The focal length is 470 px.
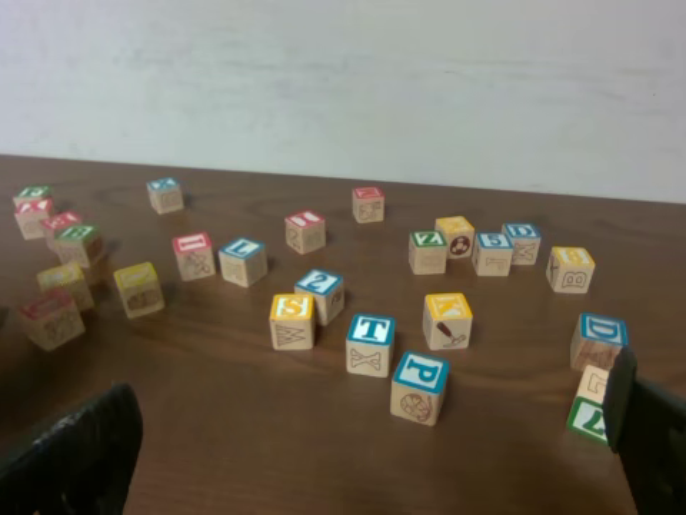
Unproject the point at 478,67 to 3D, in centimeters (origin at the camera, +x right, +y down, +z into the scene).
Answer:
(15.5, -21.7, 52.0)

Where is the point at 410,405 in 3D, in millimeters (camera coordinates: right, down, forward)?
(42, 91, 285)

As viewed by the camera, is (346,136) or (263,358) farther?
(346,136)

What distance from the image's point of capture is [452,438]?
0.920 feet

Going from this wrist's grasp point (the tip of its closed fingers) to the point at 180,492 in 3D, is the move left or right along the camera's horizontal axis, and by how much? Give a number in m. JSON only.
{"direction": "left", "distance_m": 0.093}

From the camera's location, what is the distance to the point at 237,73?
1.911ft

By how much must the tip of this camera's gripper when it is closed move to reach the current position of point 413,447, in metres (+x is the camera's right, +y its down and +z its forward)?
(0.037, 0.079, 0.182)

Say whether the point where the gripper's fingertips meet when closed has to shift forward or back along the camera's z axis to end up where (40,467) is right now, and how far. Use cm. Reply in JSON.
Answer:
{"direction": "back", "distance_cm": 2.9}

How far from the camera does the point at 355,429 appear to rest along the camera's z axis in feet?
0.94

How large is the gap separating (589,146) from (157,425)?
21.06 inches

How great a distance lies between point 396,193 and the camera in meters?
0.58

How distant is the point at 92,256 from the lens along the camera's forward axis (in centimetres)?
44.9

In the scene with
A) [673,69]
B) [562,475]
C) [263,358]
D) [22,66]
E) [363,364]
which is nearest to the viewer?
[562,475]

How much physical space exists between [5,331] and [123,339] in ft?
0.32

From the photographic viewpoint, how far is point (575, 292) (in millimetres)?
404

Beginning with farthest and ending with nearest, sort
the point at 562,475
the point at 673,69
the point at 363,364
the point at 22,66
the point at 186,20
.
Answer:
the point at 22,66, the point at 186,20, the point at 673,69, the point at 363,364, the point at 562,475

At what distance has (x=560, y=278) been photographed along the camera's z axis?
39.8 centimetres

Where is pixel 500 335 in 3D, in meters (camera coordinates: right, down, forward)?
(0.124, 0.061, 0.358)

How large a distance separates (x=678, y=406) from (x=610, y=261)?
17.01 inches

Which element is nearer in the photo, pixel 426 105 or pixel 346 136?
pixel 426 105

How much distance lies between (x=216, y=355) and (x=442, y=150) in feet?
1.25

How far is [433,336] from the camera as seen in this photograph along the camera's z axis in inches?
13.38

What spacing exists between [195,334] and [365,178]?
33.6 centimetres

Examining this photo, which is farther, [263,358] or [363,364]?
[263,358]

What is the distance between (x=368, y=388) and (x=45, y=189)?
441 mm

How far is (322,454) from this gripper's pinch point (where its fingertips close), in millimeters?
198

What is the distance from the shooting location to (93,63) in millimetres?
617
